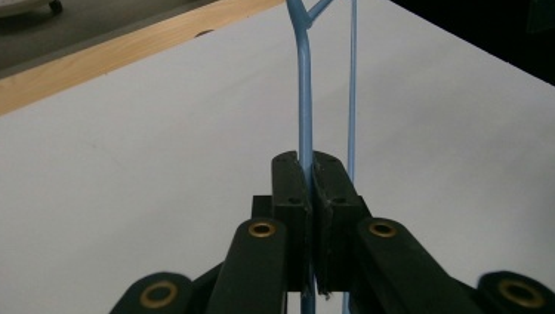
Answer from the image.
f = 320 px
Can you tell if the point at (459,270) is more than 20 centimetres away from the camera? Answer yes or no.
Answer:
Yes.
camera to the point at (138,82) distance pls
No need to be exact.
Answer:
~36 centimetres.
What's the distance to the point at (156,94) from the camera position? No need to be exact.
Answer:
~35 centimetres.
Distance from camera: which is greater, the point at (421,58) or the point at (486,194)?
Answer:
The point at (421,58).
Determine whether the point at (92,83) or the point at (79,302) is closer to the camera.
Answer:
The point at (79,302).
